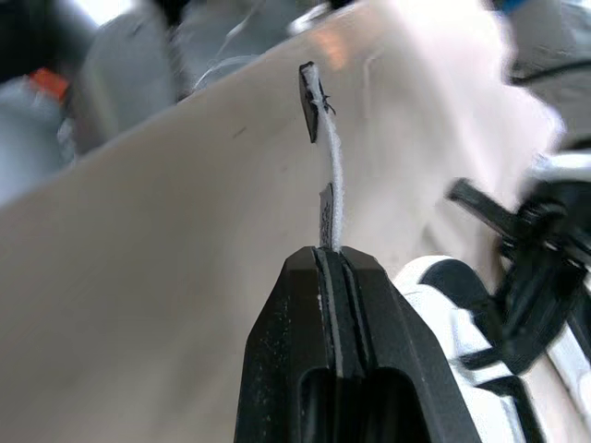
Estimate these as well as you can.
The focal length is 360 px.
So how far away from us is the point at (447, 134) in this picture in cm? It's 28.3cm away.
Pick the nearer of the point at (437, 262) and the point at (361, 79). The point at (437, 262) is nearer the lens.
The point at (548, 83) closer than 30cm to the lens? yep
